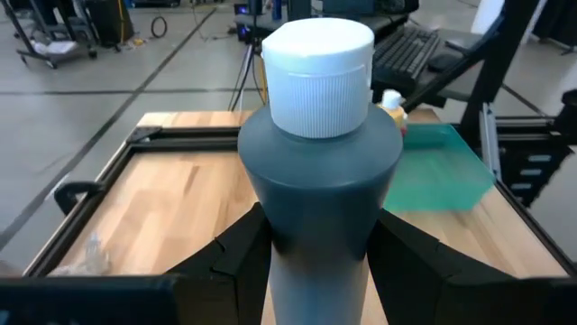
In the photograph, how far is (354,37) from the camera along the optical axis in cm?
6.6

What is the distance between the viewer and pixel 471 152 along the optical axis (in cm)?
52.4

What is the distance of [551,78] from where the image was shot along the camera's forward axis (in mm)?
2989

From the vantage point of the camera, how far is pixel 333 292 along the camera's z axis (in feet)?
0.317

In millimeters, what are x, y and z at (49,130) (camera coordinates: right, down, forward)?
(-1890, -271, 2256)

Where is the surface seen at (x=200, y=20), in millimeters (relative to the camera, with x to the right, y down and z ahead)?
(-1487, -2378, 4769)

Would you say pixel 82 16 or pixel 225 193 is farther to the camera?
pixel 82 16

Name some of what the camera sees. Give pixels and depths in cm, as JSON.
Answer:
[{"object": "white cap", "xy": [317, 76], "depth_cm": 6.2}]

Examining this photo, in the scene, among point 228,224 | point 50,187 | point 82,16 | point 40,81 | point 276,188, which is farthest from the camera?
point 82,16

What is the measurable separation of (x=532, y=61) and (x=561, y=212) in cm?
271.0

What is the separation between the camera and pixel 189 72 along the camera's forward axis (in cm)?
310.7

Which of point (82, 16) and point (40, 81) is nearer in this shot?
point (40, 81)

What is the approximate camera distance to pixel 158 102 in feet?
8.541

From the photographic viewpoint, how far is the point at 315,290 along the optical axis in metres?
0.095

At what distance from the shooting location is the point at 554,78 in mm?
2987

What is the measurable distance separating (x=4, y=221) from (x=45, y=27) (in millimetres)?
2974

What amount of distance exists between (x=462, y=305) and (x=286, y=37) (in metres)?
0.065

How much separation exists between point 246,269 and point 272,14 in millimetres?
1044
